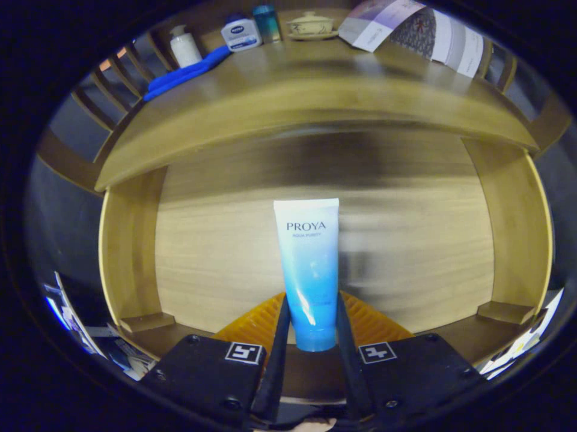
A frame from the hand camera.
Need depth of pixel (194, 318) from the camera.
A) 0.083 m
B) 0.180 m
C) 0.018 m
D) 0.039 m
B
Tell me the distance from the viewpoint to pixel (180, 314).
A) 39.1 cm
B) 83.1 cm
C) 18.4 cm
C
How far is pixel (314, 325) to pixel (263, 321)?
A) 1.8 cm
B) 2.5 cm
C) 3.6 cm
C
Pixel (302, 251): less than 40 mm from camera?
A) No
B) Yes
A
